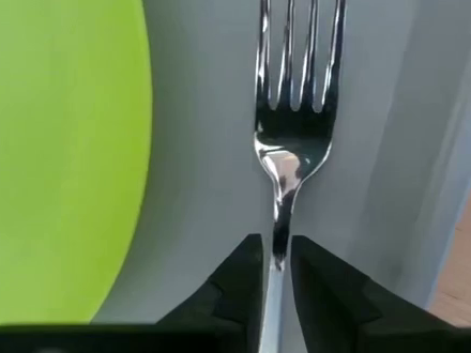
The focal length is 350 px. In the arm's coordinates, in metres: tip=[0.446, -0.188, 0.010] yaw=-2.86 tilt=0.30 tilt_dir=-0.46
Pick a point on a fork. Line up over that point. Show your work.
Fork: pixel (298, 107)
Spot straight below the gripper: (285, 244)
Offset right in the image ≈ 0.003 m
Offset up in the image ≈ 0.045 m
Image right, in the arm's axes = (cos(yaw), sin(yaw)) = (cos(-2.86), sin(-2.86)) = (-0.961, -0.278)
Image up, in the arm's axes = (-sin(yaw), cos(yaw)) = (0.278, -0.961)
Move = offset right × image right + offset up × image up = 0.003 × (-0.961, -0.278) + 0.045 × (0.278, -0.961) = (0.010, -0.044) m
New position = tip + move = (0.446, -0.188) + (0.010, -0.044) = (0.456, -0.232) m
Distance to move = √(0.010² + (-0.044)²) = 0.045 m
Already lined up (within 0.02 m)? 0.045 ≥ 0.02, so no
